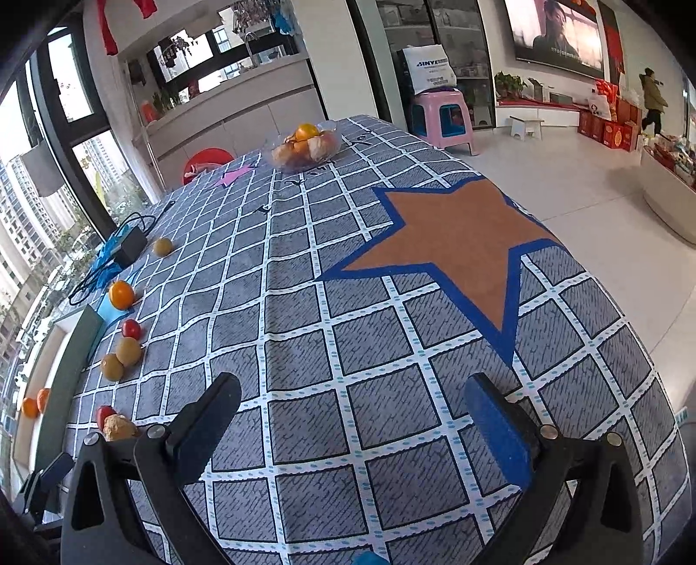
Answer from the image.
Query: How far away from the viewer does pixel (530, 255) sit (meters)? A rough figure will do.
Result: 0.14 m.
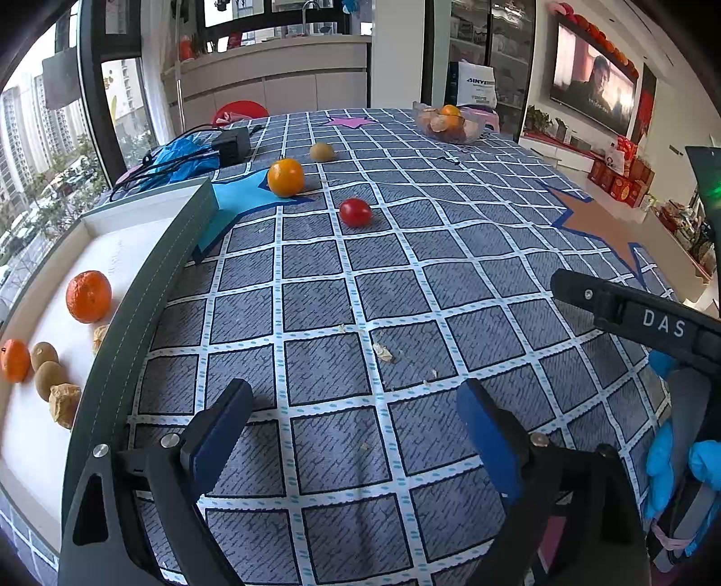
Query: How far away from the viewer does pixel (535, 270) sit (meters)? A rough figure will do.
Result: 0.17 m.
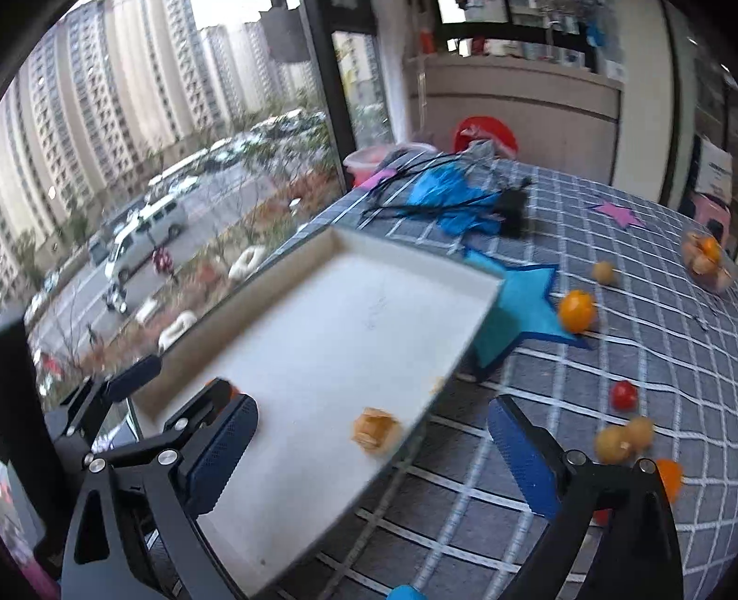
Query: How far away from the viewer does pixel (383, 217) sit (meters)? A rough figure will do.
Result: 0.38 m.
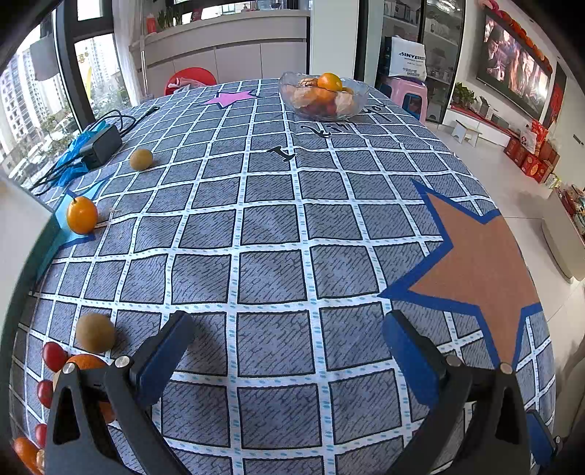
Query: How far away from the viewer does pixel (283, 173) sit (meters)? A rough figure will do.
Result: 0.18 m.
